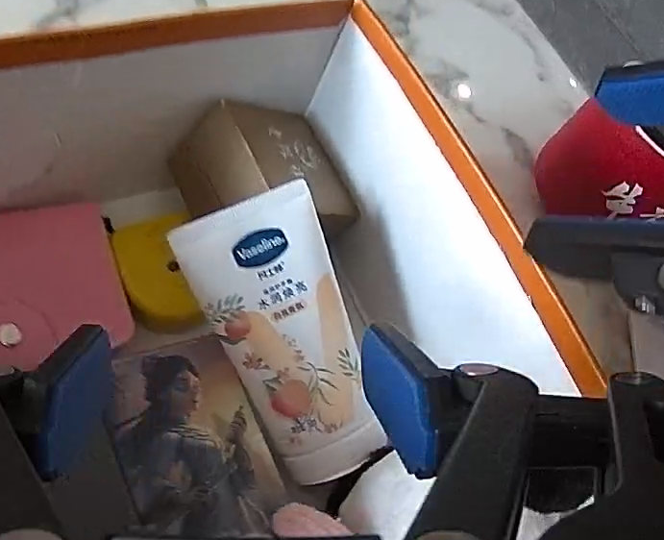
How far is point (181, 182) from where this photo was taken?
0.310 meters

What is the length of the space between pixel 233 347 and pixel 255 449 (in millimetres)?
41

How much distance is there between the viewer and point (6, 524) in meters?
0.065

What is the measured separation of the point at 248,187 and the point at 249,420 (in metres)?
0.092

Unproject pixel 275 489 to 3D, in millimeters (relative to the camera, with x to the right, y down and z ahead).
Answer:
(-20, 84, 265)

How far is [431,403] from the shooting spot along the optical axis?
0.366ft

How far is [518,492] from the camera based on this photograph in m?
0.077

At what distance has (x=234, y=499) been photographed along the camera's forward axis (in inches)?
10.11

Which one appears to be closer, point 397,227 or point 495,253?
point 495,253

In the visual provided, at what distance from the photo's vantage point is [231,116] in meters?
0.291

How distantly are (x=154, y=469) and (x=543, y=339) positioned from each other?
145 millimetres

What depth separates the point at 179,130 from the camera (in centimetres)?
29.9

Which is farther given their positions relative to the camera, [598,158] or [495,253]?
[598,158]

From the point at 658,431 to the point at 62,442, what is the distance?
0.087 m

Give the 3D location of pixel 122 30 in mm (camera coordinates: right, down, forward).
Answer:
(-73, -83, 234)

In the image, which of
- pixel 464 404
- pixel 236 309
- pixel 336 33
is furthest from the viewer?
pixel 336 33

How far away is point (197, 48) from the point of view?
26.1 cm

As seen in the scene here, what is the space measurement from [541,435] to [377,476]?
15.7cm

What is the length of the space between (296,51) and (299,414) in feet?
0.485

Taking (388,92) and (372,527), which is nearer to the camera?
(372,527)

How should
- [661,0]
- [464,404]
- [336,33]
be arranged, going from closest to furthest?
1. [464,404]
2. [336,33]
3. [661,0]

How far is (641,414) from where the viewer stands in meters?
0.089

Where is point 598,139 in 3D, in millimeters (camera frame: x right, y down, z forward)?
(144, -65, 362)
